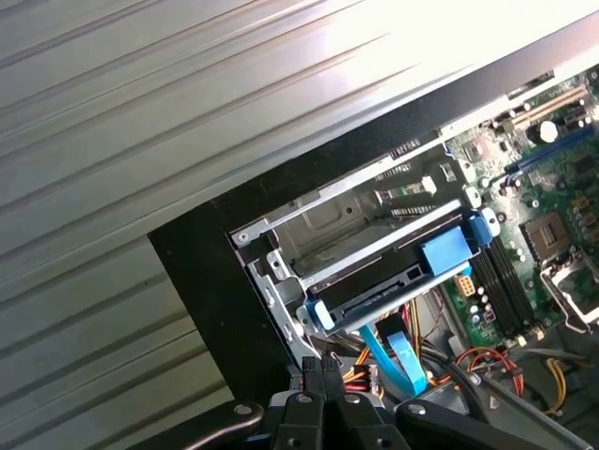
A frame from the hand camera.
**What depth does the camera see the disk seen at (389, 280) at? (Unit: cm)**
21.9

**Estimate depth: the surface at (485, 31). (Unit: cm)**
38.4

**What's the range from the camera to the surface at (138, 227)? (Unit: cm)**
35.7

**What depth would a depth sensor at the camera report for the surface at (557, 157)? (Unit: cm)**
37.6

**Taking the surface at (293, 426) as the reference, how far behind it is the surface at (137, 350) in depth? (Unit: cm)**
26.6

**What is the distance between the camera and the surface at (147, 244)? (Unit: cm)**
35.8

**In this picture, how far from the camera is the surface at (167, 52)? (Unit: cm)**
35.4

